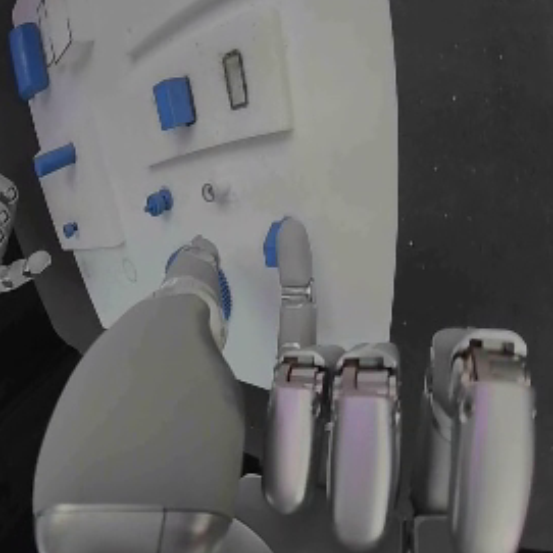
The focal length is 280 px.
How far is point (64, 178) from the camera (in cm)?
23.2
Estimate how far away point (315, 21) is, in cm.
9.7
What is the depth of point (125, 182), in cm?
20.8
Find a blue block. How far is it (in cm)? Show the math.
Position in the image: (174, 98)
Endpoints: (170, 81), (179, 124)
Span in pixels = sqrt((179 - 170)^2 + (124 - 81)^2) = 44 px
Physical span ≈ 2.1 cm
Distance = focal length * physical span / span in pixels = 280 * 2.1 / 44 = 13.4 cm
